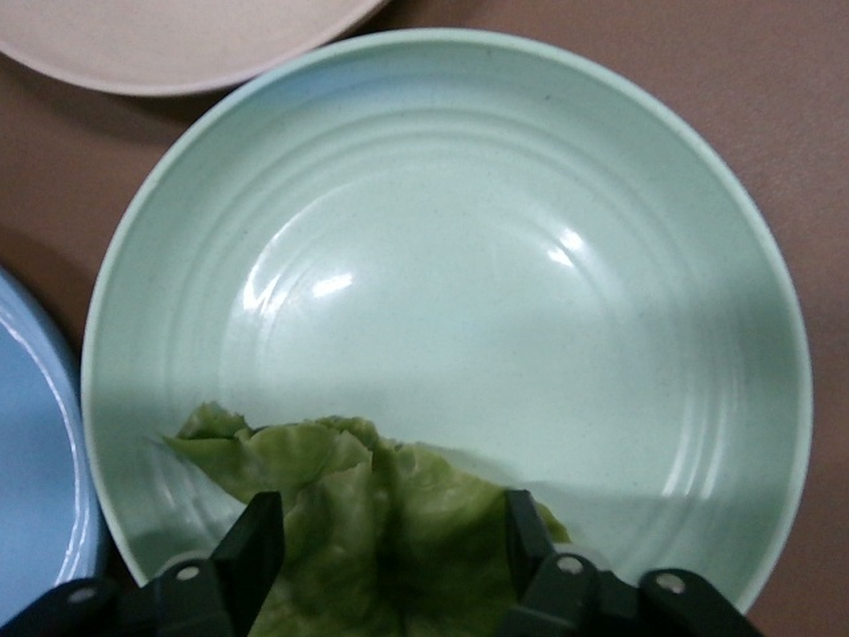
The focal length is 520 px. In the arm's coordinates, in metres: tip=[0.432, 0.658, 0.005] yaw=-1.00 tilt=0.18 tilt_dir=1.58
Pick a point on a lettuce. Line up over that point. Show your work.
Lettuce: pixel (378, 518)
Where the gripper would land: (394, 507)
Error right in the picture ≈ 0.000 m
Error up in the picture ≈ 0.004 m
Picture right, in the arm's axes = (cos(yaw), sin(yaw)) = (cos(-1.00), sin(-1.00)) = (0.540, -0.841)
Picture up, in the arm's axes = (-sin(yaw), cos(yaw)) = (0.841, 0.540)
Move = error right · picture right + error up · picture up = 0.000 · (0.540, -0.841) + 0.004 · (0.841, 0.540) = (0.003, 0.002) m
Target = tip + move = (0.432, 0.658) + (0.003, 0.002) = (0.435, 0.660) m
Length of the move = √(0.003² + 0.002²) = 0.004 m
Lined up already (within 0.02 m)? 0.004 < 0.02, so yes
